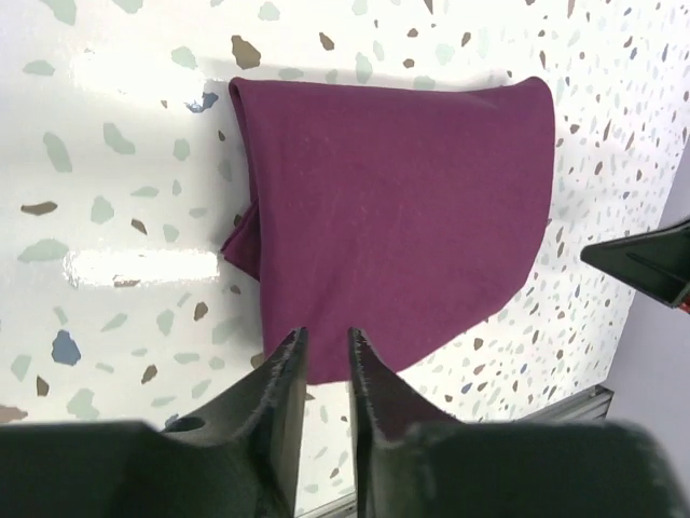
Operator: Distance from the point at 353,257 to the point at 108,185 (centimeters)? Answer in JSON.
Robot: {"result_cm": 13.8}
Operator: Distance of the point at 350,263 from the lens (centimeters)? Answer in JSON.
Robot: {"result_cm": 25.6}
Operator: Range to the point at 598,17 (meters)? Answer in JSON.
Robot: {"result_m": 0.431}
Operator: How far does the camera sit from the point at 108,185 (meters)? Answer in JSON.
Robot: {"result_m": 0.216}
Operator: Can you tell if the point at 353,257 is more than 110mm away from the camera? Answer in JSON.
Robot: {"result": true}
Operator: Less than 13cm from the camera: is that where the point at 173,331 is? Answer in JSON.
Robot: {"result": false}
